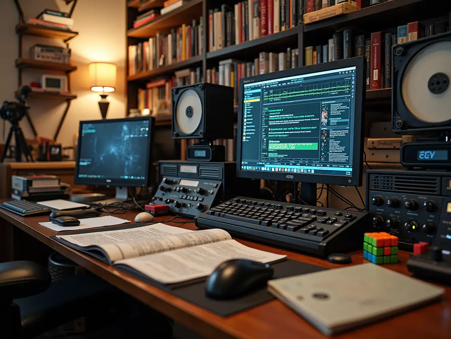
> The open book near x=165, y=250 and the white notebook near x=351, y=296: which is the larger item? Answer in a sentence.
I'd go with the open book.
